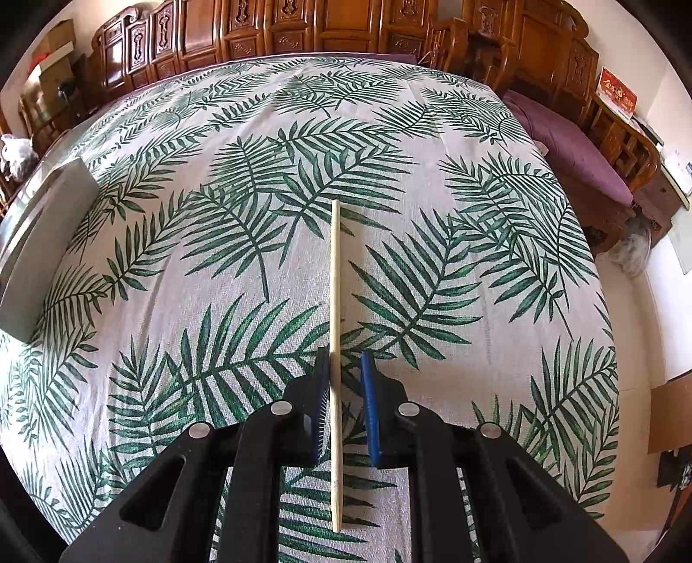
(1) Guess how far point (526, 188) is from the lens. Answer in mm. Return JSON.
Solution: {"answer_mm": 202}
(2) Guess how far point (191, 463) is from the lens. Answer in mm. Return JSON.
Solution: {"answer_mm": 52}
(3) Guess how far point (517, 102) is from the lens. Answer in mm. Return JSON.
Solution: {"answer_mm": 540}
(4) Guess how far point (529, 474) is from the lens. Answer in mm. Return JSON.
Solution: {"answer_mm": 44}
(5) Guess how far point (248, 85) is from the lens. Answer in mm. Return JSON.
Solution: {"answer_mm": 302}
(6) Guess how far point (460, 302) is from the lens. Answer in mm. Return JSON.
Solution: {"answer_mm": 146}
